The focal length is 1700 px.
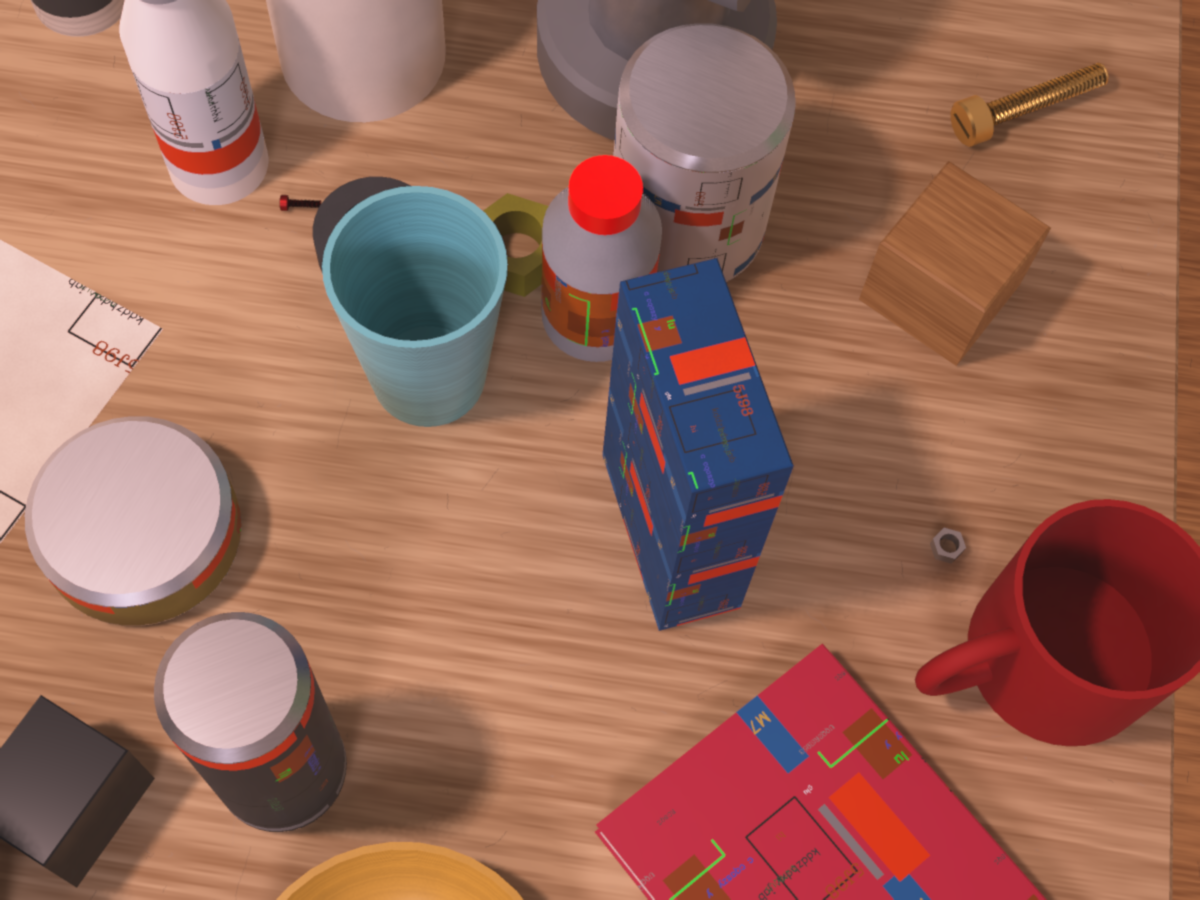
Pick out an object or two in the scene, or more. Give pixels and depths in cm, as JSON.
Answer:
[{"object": "can", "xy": [133, 520], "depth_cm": 70.3}, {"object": "block", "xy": [65, 790], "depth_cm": 64.3}]

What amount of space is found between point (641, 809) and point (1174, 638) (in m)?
0.231

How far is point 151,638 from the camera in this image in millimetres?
720

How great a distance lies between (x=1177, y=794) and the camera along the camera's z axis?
1.374m

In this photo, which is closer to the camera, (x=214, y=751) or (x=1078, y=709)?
(x=214, y=751)

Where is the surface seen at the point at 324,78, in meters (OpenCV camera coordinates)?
(-0.129, -0.174, 0.795)

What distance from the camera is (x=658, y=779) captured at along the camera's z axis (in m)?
0.688

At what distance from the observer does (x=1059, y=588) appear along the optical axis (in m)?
0.740

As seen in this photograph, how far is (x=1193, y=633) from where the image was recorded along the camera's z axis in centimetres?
68.2

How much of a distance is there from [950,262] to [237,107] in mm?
320

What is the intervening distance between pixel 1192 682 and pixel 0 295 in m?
1.027

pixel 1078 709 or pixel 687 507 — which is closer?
pixel 687 507

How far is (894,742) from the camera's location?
698 mm

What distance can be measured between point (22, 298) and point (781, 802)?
0.409 m

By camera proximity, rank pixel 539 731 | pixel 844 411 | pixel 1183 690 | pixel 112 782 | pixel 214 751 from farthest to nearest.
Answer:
pixel 1183 690 > pixel 844 411 > pixel 539 731 > pixel 112 782 > pixel 214 751

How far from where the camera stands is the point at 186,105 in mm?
728

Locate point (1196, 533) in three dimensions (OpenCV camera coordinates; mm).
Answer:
(513, 72, 1464)

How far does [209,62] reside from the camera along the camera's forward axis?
2.328 ft
